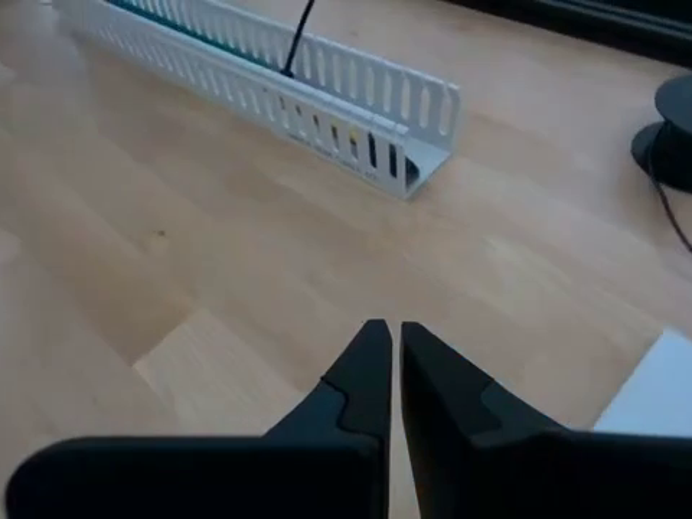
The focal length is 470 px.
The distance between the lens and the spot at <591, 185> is 27 cm.
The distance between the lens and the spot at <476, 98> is 34 cm.
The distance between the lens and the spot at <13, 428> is 22 cm.
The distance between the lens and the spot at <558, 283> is 23 cm.
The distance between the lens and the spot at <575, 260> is 24 cm.
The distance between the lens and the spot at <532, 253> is 25 cm.
